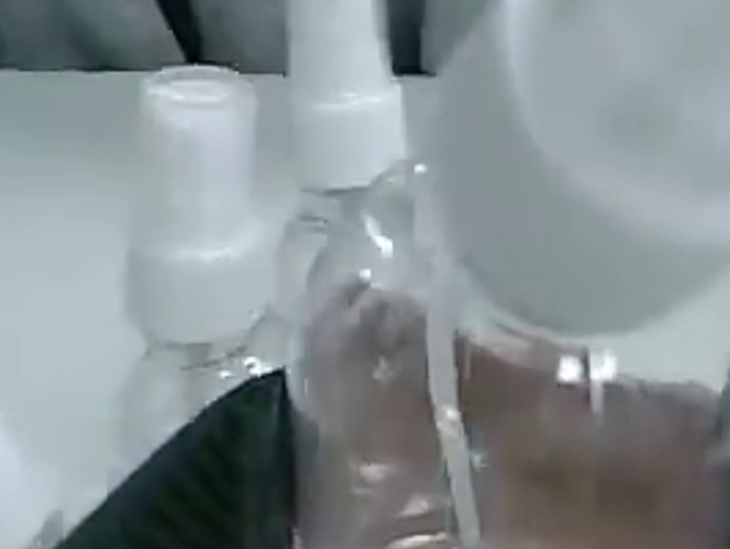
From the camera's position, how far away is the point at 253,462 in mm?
115

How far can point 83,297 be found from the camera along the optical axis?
41.1 centimetres

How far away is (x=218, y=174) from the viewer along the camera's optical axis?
19.8 cm

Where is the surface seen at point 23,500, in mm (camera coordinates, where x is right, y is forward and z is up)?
(-45, 175, -30)

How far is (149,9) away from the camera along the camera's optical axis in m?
0.516

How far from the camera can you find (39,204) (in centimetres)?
45.7

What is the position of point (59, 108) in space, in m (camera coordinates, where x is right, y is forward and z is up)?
(-0.120, 0.511, 0.067)

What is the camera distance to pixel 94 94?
1.689 ft

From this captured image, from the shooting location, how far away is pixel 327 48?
22.4cm

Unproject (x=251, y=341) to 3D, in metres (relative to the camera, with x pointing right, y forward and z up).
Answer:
(-0.019, 0.211, -0.011)

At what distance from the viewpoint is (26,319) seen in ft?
1.336

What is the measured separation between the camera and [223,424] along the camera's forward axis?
0.390ft
